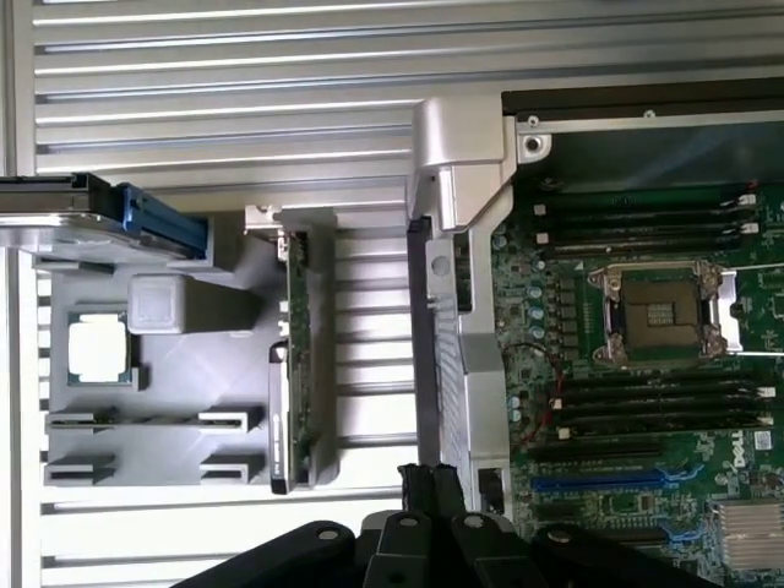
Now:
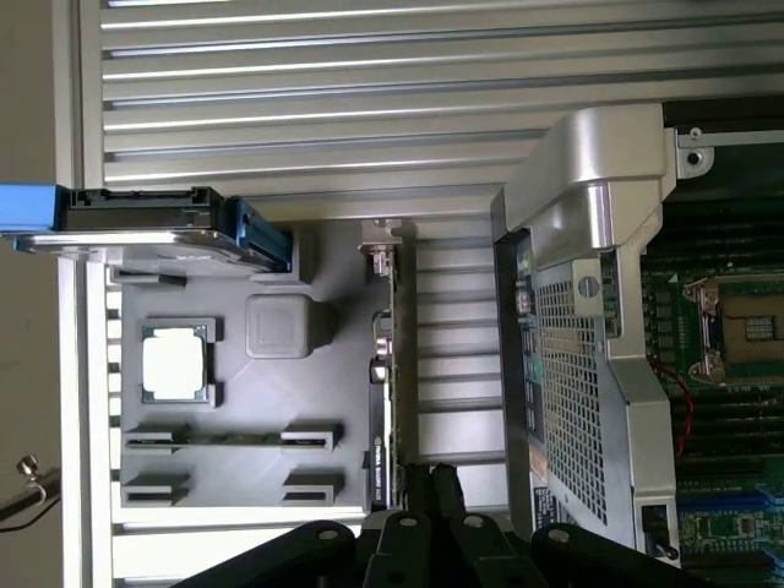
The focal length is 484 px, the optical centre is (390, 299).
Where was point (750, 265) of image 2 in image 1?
[652, 253]
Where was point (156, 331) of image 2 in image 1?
[82, 316]
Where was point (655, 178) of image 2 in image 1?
[497, 162]
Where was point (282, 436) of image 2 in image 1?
[200, 417]
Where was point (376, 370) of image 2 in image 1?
[277, 350]
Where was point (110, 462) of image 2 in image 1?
[40, 444]
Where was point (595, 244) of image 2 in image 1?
[445, 225]
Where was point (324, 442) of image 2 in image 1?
[239, 423]
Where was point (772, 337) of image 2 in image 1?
[672, 323]
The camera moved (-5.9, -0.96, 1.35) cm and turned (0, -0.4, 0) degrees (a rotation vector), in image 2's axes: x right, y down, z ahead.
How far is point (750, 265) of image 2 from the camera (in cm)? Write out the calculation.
Match in image 1: (652, 253)
Lens distortion: small
With the camera's turn undone = (652, 253) rotated by (0, 0.4, 0) degrees = (656, 253)
Parallax in x = 656 - 750 = -94 px
Pixels from centre = 656 - 390 = 266 px
Depth = (focal length * move right - pixels from centre * move ahead) / parallax = (484 * (-5.9) - 266 * 1.35) / (-94) = (-2855.6 - 359.1) / (-94) = -3214.7 / (-94) = 34.2 cm
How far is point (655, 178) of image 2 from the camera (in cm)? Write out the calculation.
Match in image 1: (497, 162)
Lens distortion: small
With the camera's turn undone = (497, 162) rotated by (0, 0.4, 0) degrees = (501, 162)
Parallax in x = 501 - 655 = -154 px
Pixels from centre = 501 - 390 = 111 px
Depth = (focal length * move right - pixels from centre * move ahead) / parallax = (484 * (-5.9) - 111 * 1.35) / (-154) = (-2855.6 - 149.85) / (-154) = -3005.45 / (-154) = 19.5 cm
